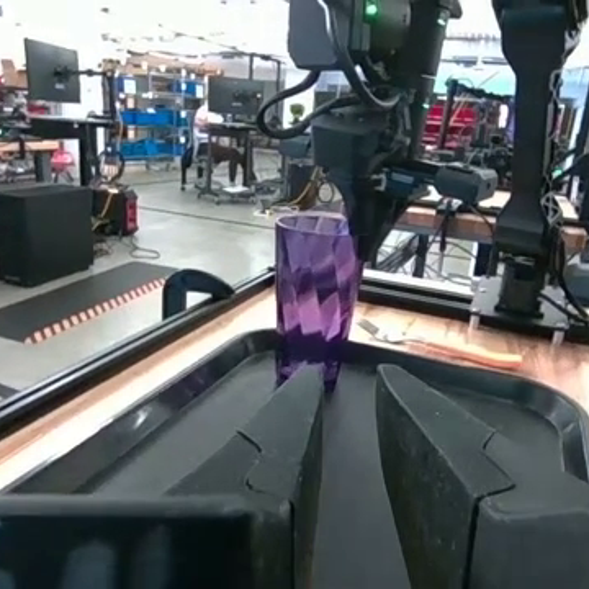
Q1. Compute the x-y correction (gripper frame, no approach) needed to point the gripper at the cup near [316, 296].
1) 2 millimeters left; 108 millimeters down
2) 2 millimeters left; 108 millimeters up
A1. 1

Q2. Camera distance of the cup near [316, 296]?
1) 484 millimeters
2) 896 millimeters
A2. 1

